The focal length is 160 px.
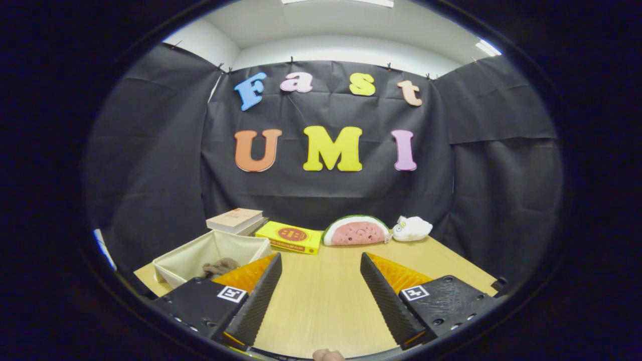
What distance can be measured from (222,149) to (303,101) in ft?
2.225

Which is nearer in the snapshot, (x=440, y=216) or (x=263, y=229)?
(x=263, y=229)

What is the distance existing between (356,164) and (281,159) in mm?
467

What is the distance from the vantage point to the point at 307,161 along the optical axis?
0.976 meters

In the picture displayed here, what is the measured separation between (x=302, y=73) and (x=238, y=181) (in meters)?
1.034

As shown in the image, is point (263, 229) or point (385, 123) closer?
point (263, 229)

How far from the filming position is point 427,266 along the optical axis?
0.402m

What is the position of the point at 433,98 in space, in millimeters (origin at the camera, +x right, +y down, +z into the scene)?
(881, -795, 908)

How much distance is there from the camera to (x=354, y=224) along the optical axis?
0.646 metres

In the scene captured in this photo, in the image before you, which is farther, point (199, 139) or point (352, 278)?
point (199, 139)

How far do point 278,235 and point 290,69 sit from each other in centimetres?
133.4

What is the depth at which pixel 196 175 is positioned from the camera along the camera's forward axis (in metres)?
0.871

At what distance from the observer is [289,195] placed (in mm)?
973

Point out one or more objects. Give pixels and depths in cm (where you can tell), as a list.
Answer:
- flat yellow box [290, 237]: 62.0 cm
- beige fabric storage box [175, 263]
- plush watermelon slice [356, 231]: 63.3 cm
- small white plush [412, 228]: 61.6 cm
- light wooden tabletop [326, 306]

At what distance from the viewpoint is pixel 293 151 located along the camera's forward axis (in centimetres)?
97.8

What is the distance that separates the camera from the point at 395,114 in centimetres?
94.0

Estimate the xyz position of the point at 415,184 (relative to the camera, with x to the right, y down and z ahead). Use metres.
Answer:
(0.584, 0.008, 0.945)

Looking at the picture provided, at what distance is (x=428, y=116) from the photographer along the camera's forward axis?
2.991 ft
